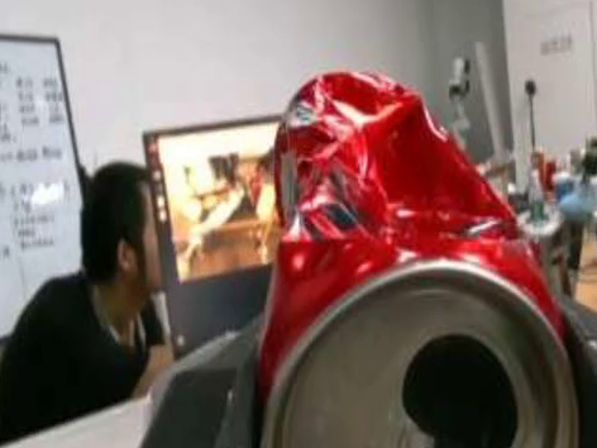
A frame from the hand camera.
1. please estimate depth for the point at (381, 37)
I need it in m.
5.6
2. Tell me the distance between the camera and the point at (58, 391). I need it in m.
1.5
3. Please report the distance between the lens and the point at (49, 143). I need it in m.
2.8
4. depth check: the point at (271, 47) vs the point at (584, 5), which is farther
point at (584, 5)
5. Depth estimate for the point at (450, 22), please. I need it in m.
6.1
